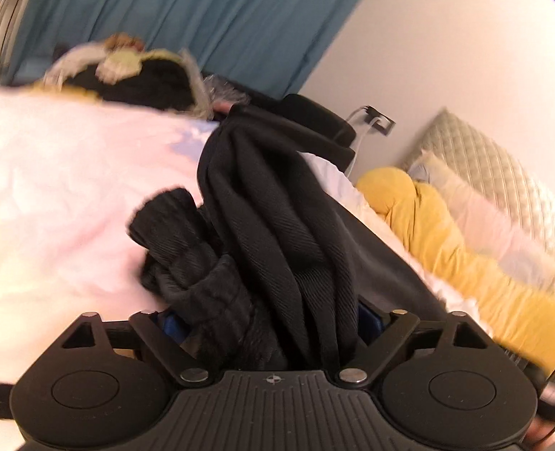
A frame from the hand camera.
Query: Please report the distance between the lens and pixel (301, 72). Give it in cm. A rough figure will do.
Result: 158 centimeters
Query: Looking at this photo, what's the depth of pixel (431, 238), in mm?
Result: 625 millimeters
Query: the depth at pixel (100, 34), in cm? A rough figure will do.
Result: 82 centimeters
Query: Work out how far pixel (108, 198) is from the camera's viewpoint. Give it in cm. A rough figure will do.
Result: 20 centimeters
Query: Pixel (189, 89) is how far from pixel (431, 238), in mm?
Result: 996 millimeters
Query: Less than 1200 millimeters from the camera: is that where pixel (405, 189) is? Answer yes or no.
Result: yes
